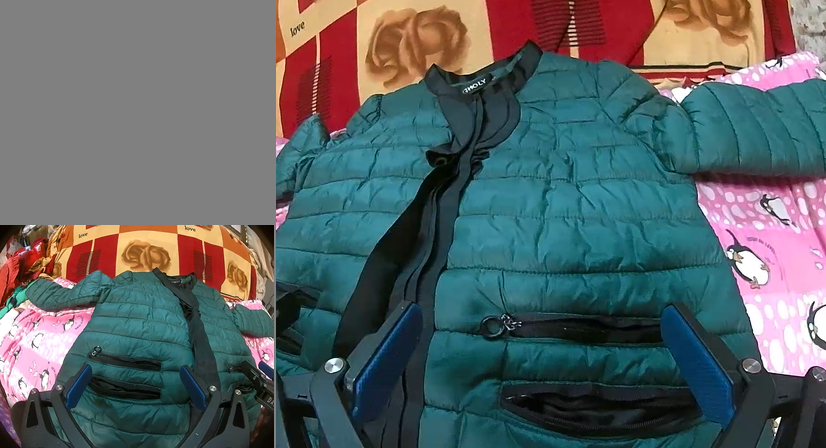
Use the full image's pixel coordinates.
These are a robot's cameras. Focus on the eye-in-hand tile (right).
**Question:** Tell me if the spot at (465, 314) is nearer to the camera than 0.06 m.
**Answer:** no

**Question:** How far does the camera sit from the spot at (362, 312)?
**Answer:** around 14.7 cm

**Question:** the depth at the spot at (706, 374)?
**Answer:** around 7.1 cm

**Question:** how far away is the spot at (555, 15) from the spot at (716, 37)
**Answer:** around 27.0 cm

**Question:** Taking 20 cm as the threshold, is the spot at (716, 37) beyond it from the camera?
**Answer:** yes

